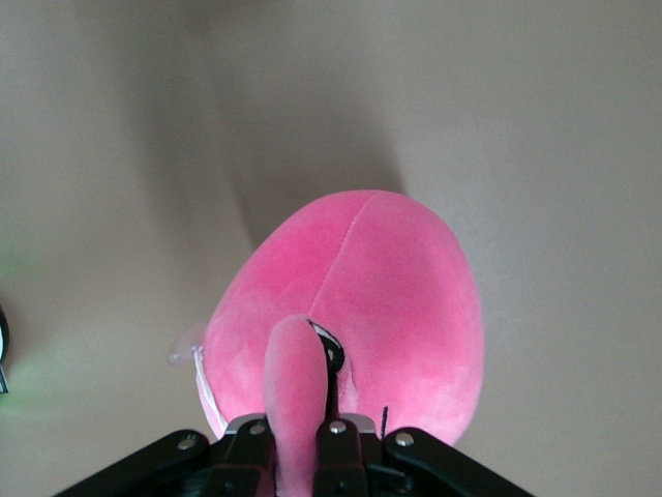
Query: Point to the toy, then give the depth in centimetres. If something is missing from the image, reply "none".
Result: column 383, row 290, 19 cm
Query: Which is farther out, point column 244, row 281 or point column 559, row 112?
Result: point column 559, row 112
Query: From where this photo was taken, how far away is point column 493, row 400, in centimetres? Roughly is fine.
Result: 44 cm
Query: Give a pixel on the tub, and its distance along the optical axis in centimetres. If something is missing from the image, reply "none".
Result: none
